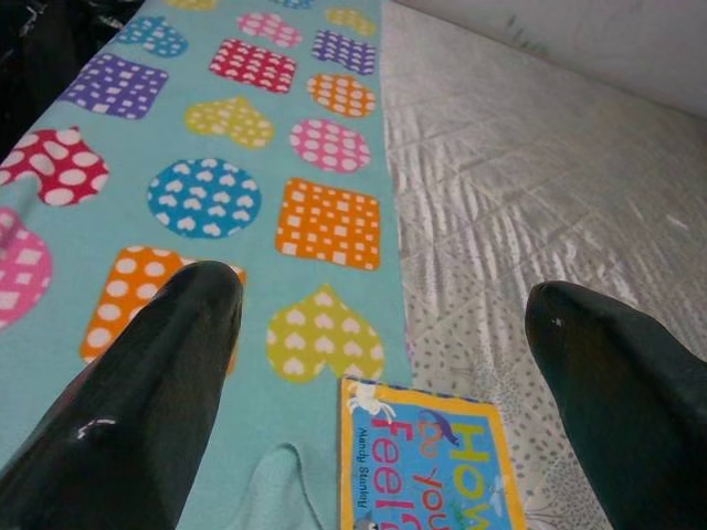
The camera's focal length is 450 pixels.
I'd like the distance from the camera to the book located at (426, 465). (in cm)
41.9

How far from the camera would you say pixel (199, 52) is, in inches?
29.0

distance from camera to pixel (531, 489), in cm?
44.8

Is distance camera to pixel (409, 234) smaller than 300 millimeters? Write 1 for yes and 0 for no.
0

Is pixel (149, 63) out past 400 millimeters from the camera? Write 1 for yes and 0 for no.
1

